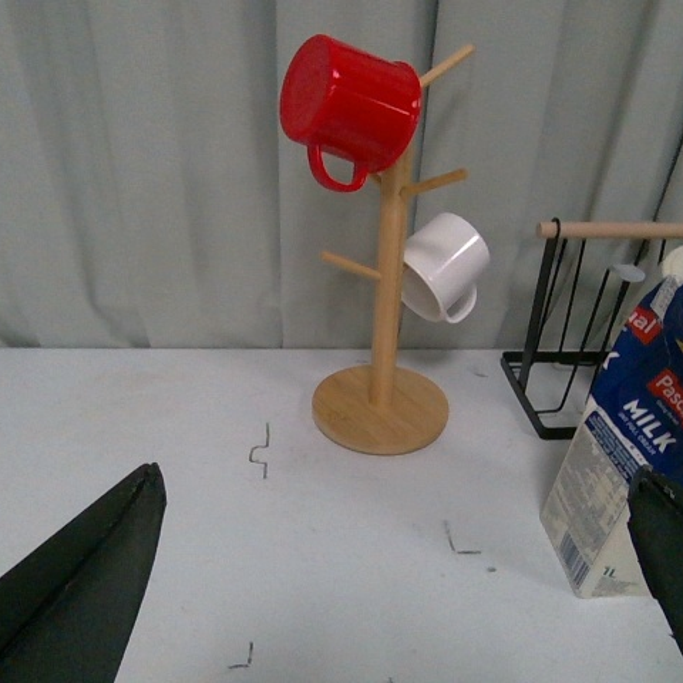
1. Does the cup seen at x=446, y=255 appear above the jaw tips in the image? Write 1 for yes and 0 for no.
1.
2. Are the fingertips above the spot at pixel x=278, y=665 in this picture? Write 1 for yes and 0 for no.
1.
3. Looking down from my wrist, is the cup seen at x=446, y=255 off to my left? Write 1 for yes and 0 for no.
0
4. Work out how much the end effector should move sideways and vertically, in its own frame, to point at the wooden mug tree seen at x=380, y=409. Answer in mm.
Right: 33 millimetres, down: 230 millimetres.
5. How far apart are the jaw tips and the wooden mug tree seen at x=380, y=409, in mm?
About 408 millimetres.
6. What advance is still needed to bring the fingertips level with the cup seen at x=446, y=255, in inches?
About 13.9 inches.
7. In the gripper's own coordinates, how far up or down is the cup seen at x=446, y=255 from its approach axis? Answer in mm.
Down: 92 millimetres.
